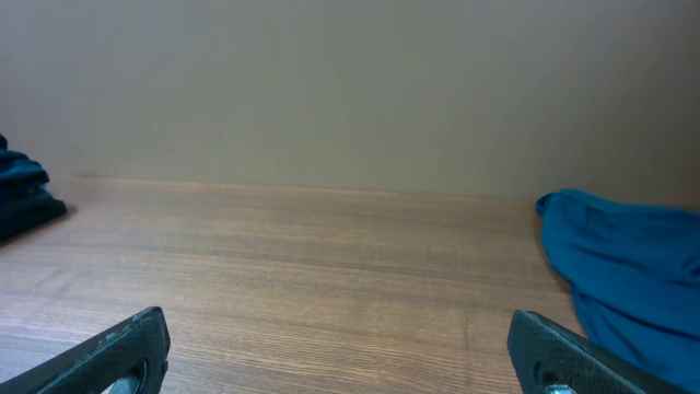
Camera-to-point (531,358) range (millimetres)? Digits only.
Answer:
86
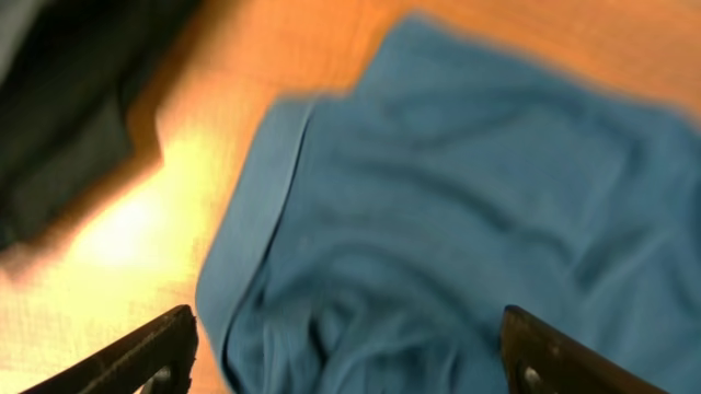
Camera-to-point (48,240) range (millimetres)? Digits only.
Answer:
208
